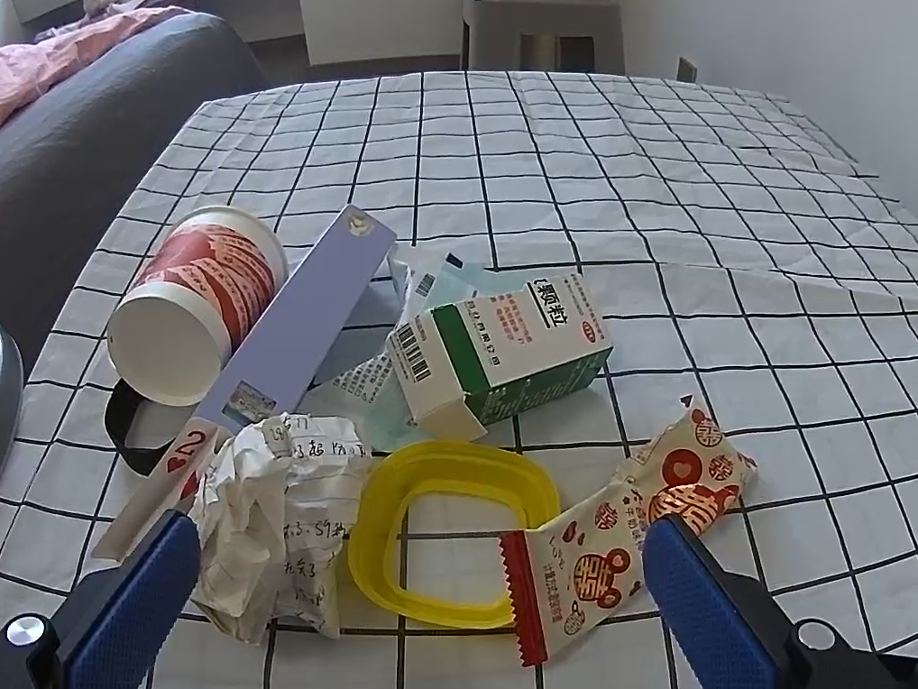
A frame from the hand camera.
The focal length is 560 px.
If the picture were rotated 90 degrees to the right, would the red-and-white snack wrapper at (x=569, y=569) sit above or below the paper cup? Below.
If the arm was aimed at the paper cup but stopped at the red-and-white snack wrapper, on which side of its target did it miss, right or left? Right.
